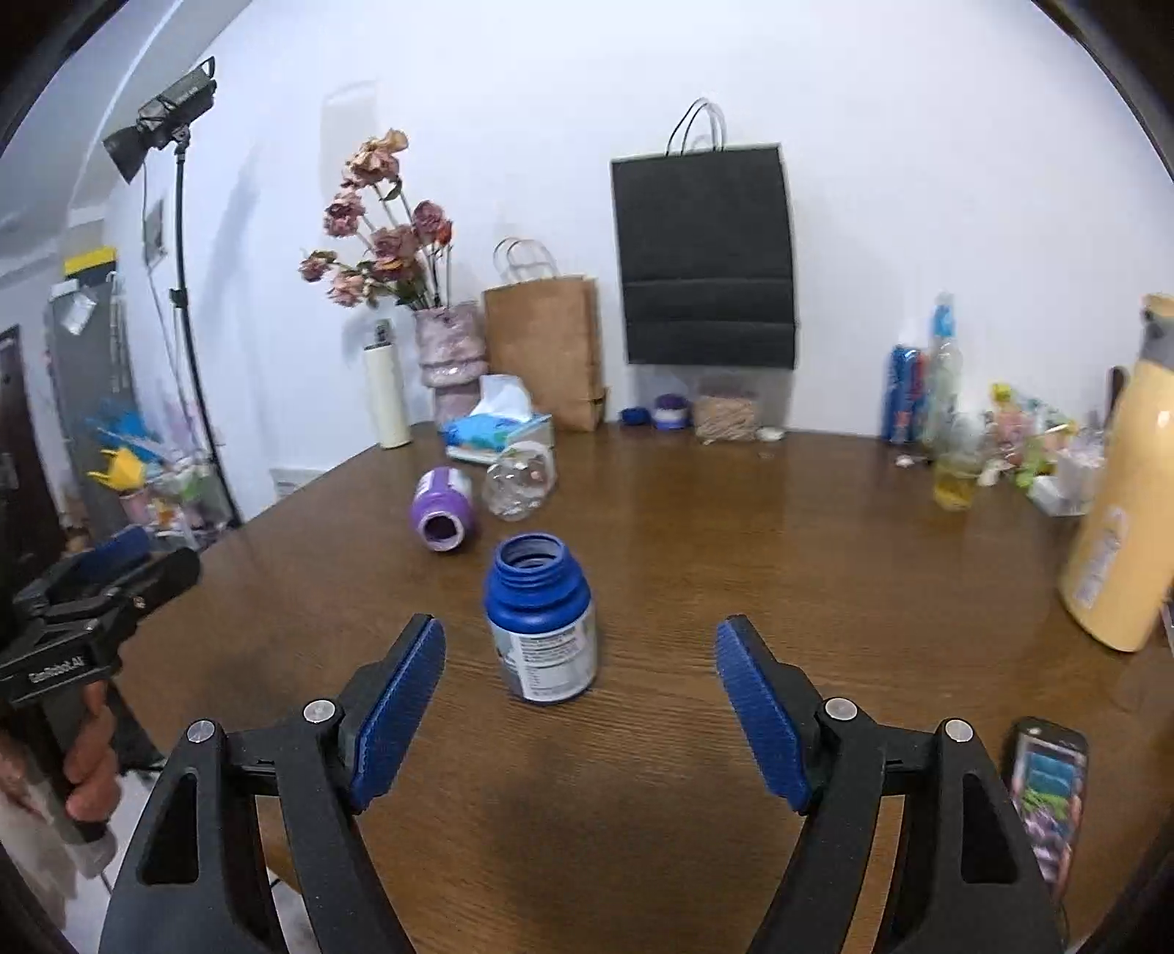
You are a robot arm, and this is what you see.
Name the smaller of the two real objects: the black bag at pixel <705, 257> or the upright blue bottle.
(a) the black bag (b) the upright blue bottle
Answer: (b) the upright blue bottle
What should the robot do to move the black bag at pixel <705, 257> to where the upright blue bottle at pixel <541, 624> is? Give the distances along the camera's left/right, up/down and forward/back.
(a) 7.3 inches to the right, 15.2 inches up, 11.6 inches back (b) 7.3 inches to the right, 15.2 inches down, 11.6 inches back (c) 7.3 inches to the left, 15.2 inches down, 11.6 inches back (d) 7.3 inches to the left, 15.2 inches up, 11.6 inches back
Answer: (c) 7.3 inches to the left, 15.2 inches down, 11.6 inches back
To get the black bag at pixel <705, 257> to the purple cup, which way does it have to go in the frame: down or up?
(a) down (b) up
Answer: (a) down
